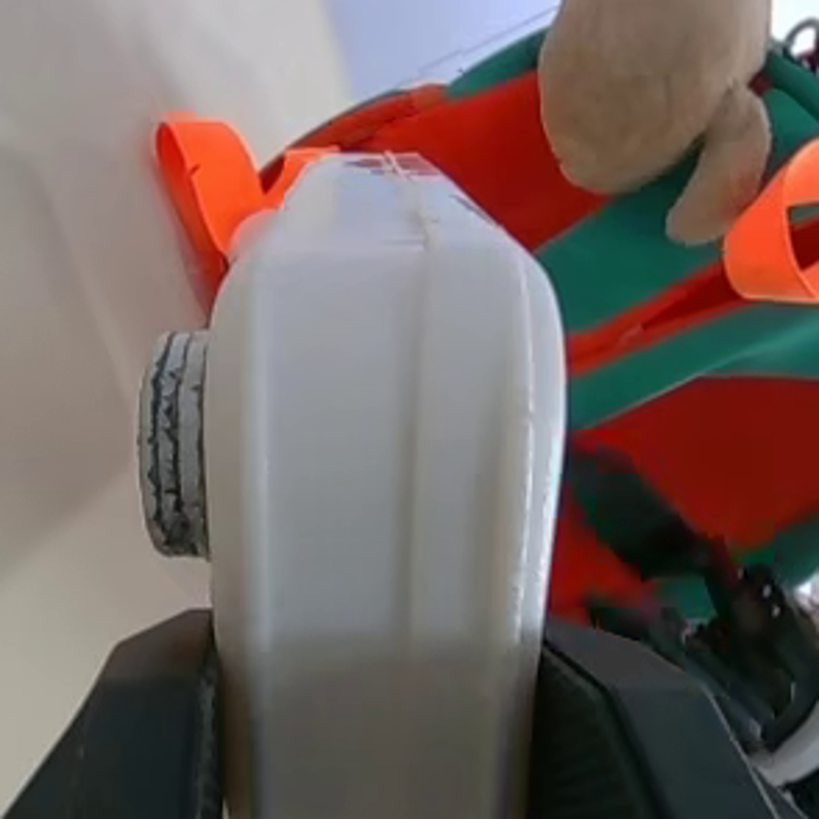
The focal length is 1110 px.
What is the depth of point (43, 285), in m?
0.24
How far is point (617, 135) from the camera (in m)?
0.30
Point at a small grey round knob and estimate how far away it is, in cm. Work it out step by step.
Pixel: (168, 435)
Endpoints: (172, 332), (172, 555)
Size in pixels = 555 - 332 = 223 px
Physical size: about 2.1 cm
Distance from the camera = focal length * physical size / size in pixels = 1110 * 2.1 / 223 = 10.5 cm
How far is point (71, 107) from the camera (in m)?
0.27
